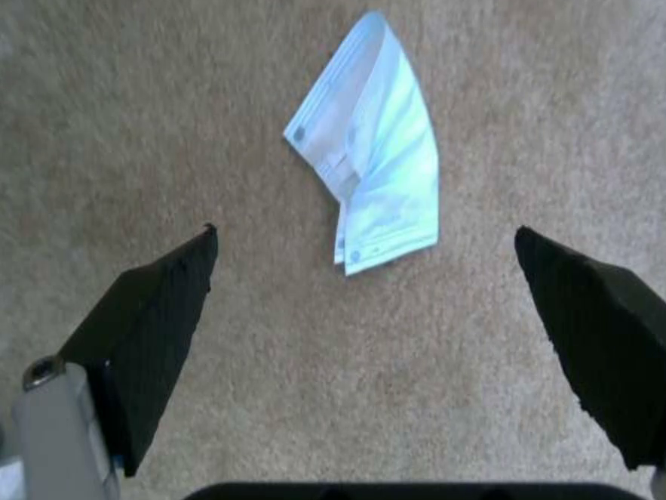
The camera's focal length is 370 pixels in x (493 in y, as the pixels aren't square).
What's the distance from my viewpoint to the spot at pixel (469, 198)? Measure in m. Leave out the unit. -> 0.297
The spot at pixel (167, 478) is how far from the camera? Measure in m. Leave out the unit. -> 0.252
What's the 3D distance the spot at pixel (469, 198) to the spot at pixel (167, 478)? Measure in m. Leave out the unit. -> 0.273
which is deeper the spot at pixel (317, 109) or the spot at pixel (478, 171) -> spot at pixel (478, 171)
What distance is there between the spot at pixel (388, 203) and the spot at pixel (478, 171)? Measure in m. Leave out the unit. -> 0.092
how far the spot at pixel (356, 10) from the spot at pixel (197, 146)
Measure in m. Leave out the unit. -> 0.128
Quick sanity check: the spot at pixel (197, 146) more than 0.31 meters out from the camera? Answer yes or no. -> No
